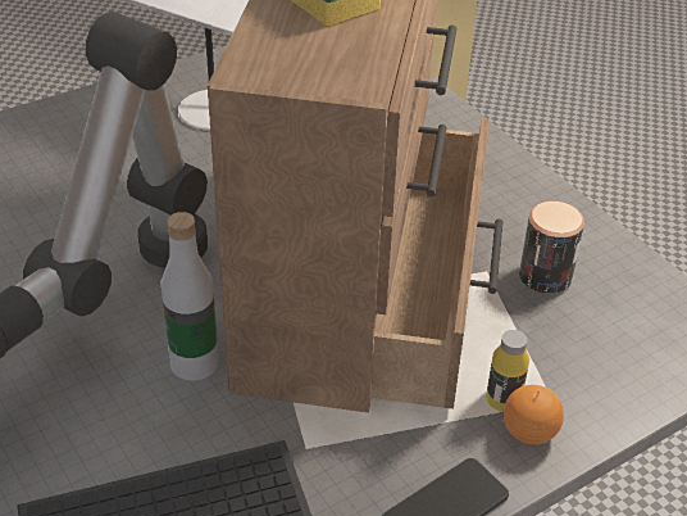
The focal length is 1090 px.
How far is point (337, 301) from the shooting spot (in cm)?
121.1

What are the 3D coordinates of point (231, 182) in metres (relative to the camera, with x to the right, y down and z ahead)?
(-0.115, -0.077, 1.126)

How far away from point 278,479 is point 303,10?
516 millimetres

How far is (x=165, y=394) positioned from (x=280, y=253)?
279 millimetres

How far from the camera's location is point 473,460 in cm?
126.5

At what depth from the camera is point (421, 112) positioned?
55.33 inches

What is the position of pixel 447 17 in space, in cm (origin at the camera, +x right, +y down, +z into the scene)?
(26.8, -61.7, 279.8)

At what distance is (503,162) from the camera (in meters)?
1.716

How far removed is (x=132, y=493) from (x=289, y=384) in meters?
0.223

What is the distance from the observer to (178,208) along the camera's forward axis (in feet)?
4.739

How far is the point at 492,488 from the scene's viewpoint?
1235 millimetres

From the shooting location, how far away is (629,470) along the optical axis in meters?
2.175

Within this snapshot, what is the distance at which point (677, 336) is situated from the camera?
1434 millimetres

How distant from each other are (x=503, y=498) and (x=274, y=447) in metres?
0.267

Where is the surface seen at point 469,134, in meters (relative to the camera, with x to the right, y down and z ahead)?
(0.182, -0.178, 1.569)

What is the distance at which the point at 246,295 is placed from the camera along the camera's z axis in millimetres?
1229

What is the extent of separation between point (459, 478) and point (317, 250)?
1.031 feet
